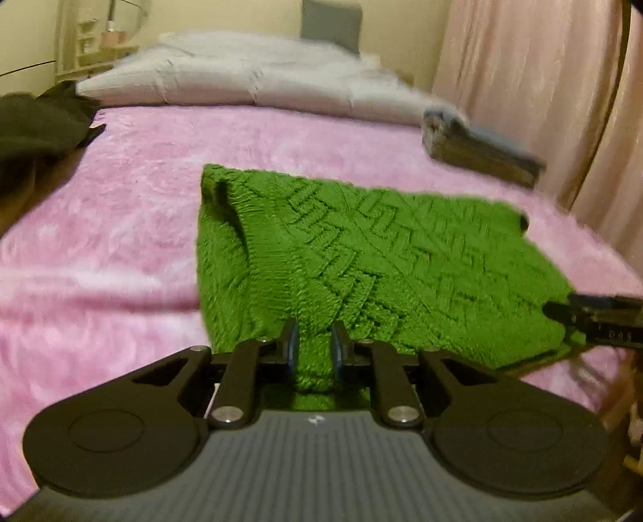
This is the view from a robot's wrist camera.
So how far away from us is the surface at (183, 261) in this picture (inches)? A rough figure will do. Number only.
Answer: 9
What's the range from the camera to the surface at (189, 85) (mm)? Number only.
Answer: 684
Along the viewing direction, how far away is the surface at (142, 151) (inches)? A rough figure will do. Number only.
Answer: 17
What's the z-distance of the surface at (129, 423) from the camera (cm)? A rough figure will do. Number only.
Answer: 5
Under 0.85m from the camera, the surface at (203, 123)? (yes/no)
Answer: Yes
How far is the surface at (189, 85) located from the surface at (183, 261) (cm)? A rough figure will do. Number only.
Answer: 72
